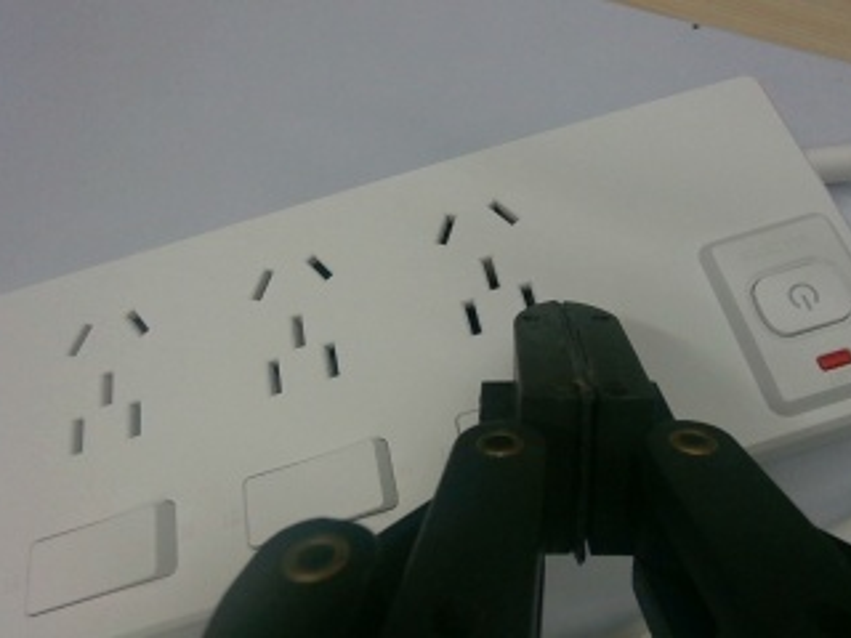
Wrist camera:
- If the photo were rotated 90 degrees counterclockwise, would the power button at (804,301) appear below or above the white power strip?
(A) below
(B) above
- B
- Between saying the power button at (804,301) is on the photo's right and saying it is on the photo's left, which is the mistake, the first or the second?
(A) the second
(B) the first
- A
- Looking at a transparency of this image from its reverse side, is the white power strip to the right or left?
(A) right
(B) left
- A
